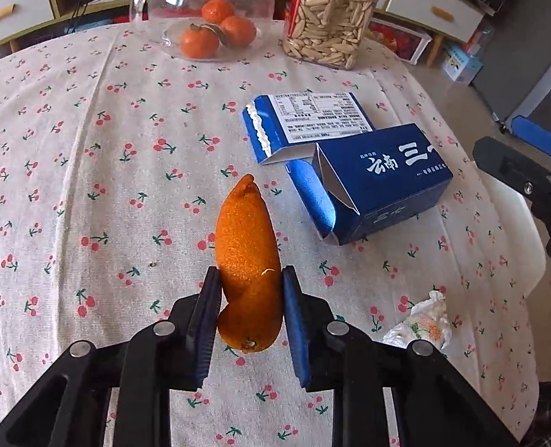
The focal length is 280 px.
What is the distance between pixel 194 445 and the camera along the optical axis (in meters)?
0.122

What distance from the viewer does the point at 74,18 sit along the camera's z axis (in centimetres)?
48.3

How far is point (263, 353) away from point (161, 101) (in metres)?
0.214

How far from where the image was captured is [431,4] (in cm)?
64.2

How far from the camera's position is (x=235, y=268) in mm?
111

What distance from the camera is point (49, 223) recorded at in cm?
15.0

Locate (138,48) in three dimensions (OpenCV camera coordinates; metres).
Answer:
(-0.147, -0.191, 0.236)

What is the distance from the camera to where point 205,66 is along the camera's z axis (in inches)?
9.46

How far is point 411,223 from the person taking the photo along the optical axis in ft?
0.694

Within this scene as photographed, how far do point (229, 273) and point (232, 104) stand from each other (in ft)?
0.552

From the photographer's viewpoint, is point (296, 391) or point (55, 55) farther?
point (55, 55)

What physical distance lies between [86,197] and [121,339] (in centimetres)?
10.1

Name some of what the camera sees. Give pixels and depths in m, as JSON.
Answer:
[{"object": "cherry-print worktop", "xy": [29, 179], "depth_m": 0.157}]

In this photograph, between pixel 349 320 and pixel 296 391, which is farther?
pixel 349 320

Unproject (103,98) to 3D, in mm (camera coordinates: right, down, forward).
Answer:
(-154, -112, 200)

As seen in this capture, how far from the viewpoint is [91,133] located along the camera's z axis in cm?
18.3

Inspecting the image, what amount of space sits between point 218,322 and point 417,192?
0.151 meters

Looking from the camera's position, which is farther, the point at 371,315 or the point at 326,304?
the point at 371,315
